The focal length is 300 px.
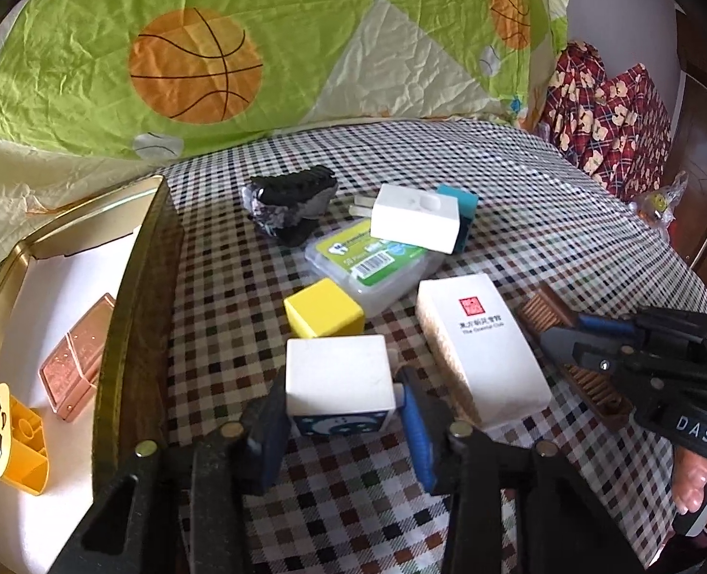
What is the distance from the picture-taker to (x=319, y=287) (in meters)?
0.134

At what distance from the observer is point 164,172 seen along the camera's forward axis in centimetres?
30.5

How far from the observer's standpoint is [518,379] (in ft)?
0.349

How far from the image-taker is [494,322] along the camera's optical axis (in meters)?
0.127

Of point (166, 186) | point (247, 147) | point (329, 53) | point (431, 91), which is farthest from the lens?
point (431, 91)

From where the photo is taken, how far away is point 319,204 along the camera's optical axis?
0.668ft

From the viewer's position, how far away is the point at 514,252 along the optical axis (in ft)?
0.677

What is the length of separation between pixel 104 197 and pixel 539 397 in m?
0.318

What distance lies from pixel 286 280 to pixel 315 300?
0.179 feet

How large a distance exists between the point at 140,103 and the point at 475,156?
0.420 meters

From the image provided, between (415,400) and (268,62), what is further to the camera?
(268,62)

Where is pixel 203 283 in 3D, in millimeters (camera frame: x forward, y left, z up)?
(174, 97, 3)

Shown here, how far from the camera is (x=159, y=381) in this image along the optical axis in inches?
4.57

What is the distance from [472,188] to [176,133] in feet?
1.128

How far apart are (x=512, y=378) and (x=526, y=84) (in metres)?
0.634

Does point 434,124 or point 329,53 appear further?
point 434,124

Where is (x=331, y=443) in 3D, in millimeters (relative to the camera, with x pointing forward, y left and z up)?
(112, 9, -66)

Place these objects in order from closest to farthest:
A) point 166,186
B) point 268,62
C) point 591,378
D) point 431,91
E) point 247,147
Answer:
point 591,378, point 166,186, point 268,62, point 247,147, point 431,91

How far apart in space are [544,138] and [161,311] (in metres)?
0.832

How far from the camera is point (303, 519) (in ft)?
0.286

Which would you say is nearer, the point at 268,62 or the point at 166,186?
the point at 166,186

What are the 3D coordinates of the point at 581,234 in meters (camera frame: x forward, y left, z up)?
(0.239, -0.240, 0.058)

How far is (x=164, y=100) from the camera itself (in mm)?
232
